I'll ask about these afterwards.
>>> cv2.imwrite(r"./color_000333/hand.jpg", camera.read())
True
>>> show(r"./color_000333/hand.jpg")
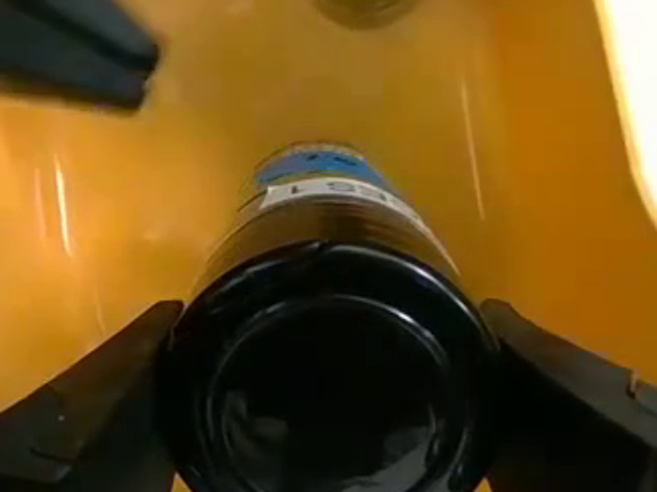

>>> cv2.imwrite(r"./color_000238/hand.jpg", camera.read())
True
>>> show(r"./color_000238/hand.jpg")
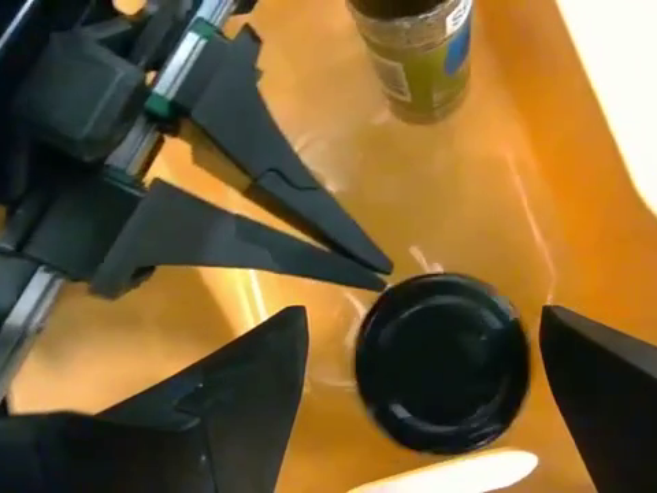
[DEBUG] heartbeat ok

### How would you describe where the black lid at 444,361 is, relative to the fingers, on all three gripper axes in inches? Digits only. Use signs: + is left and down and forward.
-0.2, 0.5, 0.1

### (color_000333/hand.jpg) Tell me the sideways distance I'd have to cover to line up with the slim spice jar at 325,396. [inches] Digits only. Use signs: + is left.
0.1

